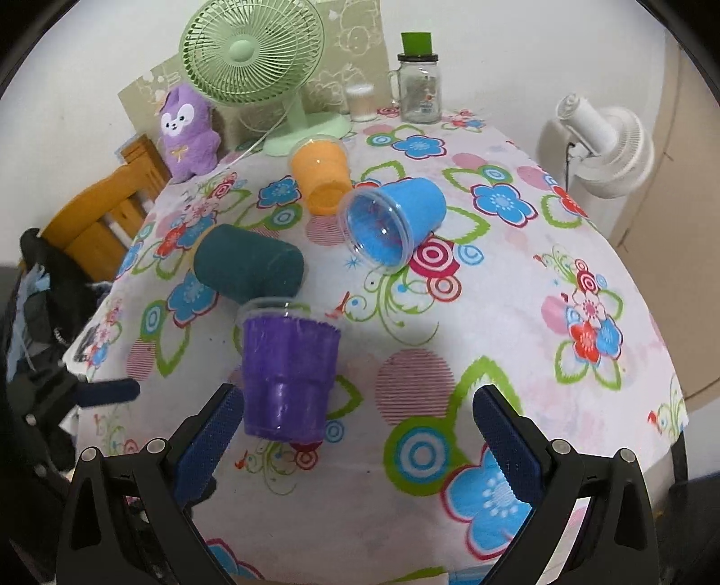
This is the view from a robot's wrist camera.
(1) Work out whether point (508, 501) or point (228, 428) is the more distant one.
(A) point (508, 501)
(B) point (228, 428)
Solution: A
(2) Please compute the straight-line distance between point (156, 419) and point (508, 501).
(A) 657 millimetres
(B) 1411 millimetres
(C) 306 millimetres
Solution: C
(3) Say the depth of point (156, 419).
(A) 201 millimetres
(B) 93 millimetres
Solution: A
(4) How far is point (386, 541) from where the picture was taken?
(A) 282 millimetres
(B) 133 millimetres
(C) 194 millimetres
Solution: B
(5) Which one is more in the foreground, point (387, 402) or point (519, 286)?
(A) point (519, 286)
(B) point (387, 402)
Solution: B
